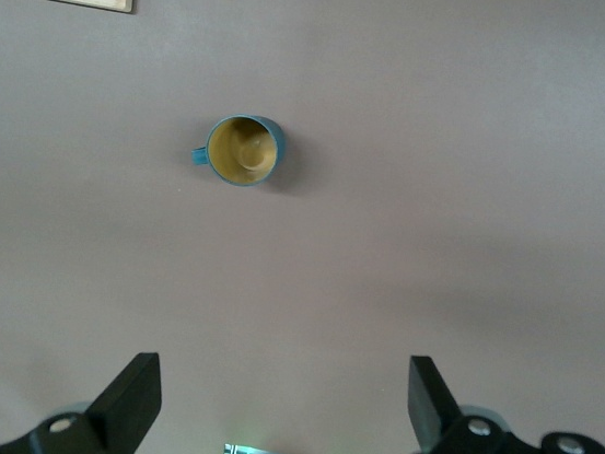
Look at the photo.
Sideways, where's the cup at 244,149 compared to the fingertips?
The horizontal offset in the image from the tool tip to the cup at 244,149 is 8.2 cm left.
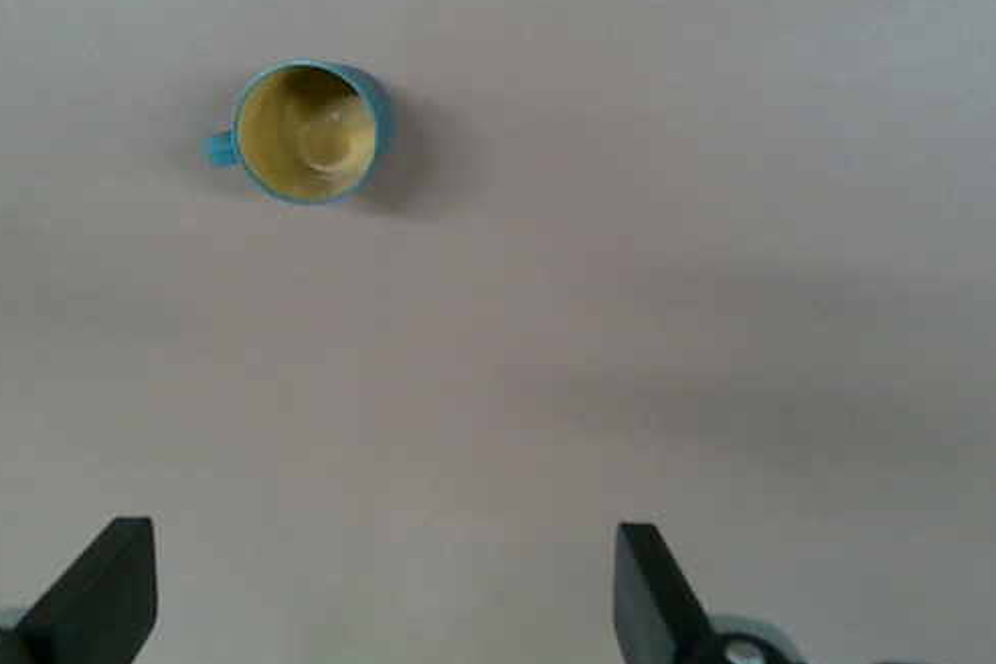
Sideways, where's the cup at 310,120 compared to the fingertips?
The horizontal offset in the image from the tool tip to the cup at 310,120 is 7.5 cm left.
